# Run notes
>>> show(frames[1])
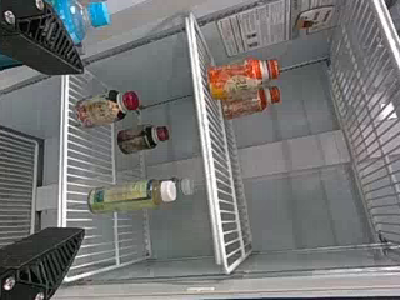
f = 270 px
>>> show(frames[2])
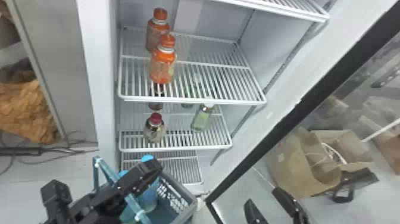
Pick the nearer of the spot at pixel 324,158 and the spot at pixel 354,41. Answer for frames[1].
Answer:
The spot at pixel 354,41
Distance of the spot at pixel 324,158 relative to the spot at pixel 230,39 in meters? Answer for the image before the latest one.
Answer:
0.375 m
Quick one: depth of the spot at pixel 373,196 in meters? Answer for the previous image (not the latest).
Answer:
0.643 m
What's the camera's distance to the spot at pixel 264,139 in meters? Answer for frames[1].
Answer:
0.770 m
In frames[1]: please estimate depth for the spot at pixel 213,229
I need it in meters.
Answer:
0.393 m
